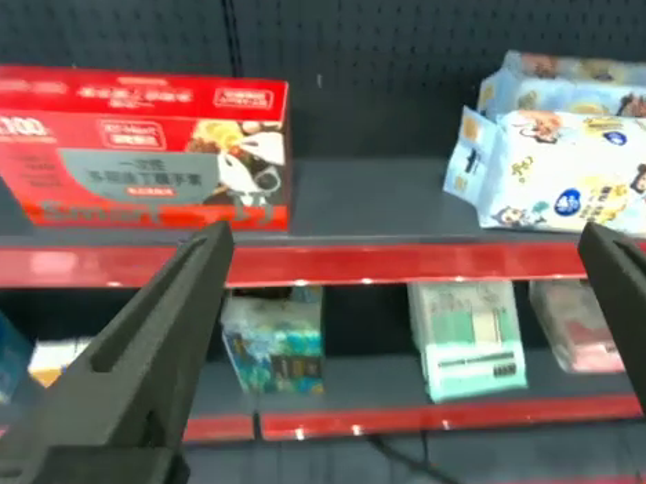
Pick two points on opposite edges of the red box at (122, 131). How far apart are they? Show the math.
Actual size ~ 13.4 cm
Edges: (121, 227), (124, 74)
Size in pixels = sqrt((124 - 121)**2 + (227 - 74)**2) = 153 px
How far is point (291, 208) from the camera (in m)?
0.462
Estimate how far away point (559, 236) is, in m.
0.462
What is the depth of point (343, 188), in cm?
49.2
